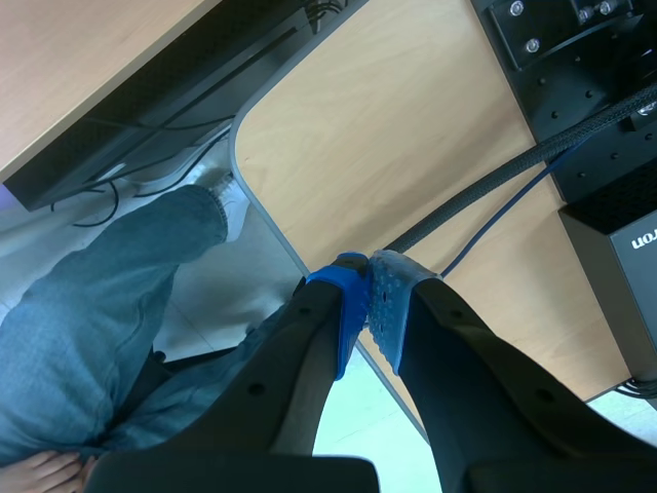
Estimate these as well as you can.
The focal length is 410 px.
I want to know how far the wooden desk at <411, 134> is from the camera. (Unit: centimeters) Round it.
35cm.
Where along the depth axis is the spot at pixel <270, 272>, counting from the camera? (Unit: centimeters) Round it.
122cm.
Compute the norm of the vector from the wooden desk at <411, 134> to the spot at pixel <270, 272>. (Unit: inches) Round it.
36in.
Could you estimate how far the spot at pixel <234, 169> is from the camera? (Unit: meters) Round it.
0.37m.
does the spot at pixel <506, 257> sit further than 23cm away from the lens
Yes.
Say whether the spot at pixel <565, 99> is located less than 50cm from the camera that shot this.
Yes.
